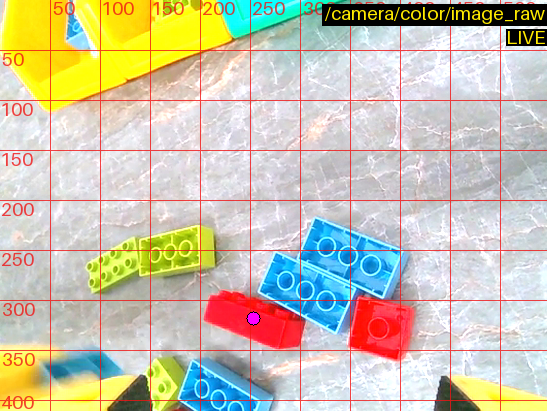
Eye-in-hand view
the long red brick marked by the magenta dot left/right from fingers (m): 0.025 left
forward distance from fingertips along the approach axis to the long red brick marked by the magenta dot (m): 0.150
